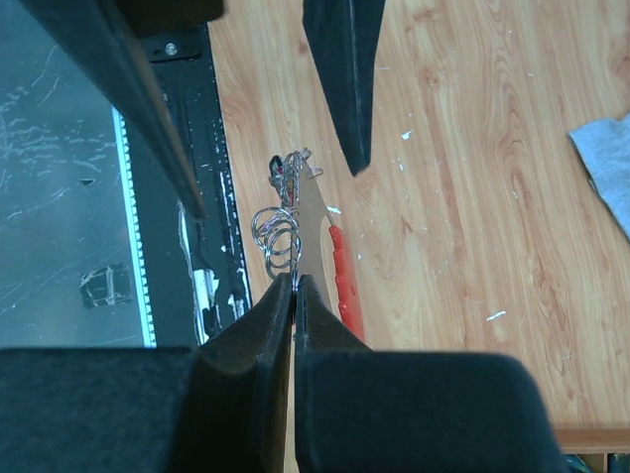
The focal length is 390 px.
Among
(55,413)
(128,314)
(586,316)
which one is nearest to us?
(55,413)

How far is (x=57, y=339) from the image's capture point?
0.44 meters

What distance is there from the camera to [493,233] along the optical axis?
48.9 centimetres

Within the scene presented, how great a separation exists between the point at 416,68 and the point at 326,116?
0.14 m

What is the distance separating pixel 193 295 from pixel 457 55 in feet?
1.50

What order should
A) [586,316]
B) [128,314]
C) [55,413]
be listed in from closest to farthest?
1. [55,413]
2. [128,314]
3. [586,316]

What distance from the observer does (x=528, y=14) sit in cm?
51.6

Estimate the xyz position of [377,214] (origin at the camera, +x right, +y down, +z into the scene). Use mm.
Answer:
(78, -27, 481)

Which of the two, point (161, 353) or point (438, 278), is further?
point (438, 278)

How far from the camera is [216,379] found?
0.04m

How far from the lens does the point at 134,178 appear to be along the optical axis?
0.46m

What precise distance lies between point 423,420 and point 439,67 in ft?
1.80

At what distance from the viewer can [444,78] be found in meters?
0.50

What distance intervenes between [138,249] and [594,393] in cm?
58.9

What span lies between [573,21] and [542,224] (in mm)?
285

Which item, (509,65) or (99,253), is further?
(509,65)

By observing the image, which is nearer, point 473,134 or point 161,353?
point 161,353

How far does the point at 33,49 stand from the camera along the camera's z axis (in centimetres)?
46.7

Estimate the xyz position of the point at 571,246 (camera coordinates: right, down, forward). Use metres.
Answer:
(0.330, 0.013, 0.494)

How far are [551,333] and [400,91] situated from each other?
0.36 m

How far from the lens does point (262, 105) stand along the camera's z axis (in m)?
0.48

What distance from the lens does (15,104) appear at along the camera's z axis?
1.507 ft

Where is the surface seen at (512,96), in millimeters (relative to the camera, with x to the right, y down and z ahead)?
(260, -185, 505)
